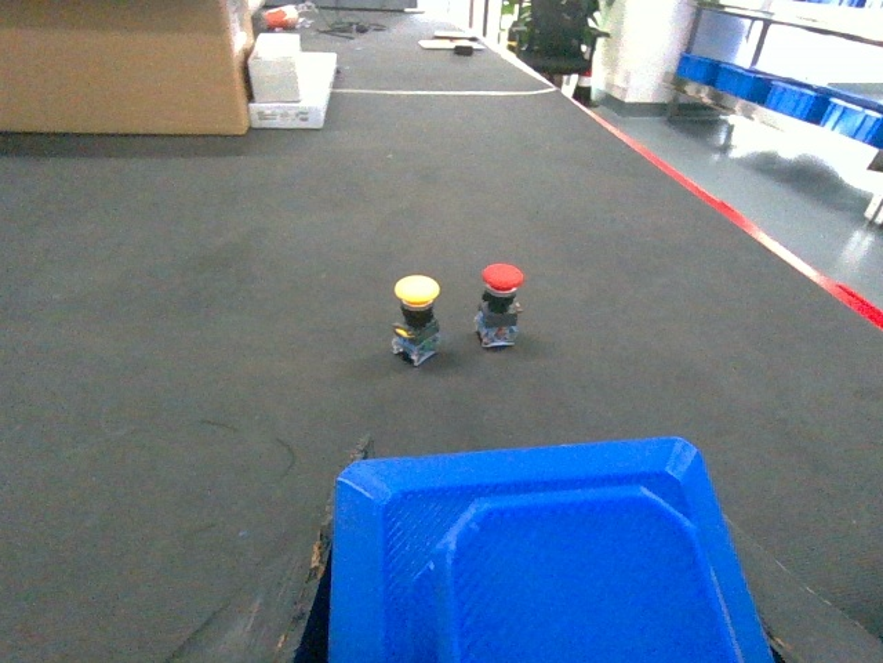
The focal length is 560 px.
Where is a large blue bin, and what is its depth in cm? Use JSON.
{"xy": [577, 551], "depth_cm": 6.5}
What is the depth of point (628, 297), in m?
0.65
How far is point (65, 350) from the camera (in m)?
0.52
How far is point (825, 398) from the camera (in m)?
0.52
